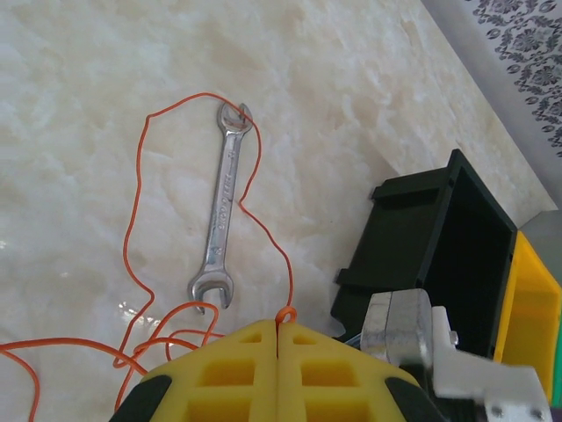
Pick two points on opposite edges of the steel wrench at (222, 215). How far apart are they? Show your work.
Actual size ≈ 12.7 cm
Edges: (210, 289), (240, 114)
Size in pixels = sqrt((240 - 210)^2 + (289 - 114)^2) = 178 px
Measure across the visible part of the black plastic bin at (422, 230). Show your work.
Actual size ≈ 13.5 cm
Edges: (361, 238), (509, 264)
Size in pixels = sqrt((509 - 361)^2 + (264 - 238)^2) = 150 px
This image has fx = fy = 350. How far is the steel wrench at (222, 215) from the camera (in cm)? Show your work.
Distance from the camera = focal length * actual size / size in pixels = 350 * 12.7 / 178 = 25.0 cm
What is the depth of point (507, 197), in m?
0.500
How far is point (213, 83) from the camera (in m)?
0.250
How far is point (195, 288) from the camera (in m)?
0.222
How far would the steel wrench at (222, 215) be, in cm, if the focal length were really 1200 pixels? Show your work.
Distance from the camera = focal length * actual size / size in pixels = 1200 * 12.7 / 178 = 85.6 cm
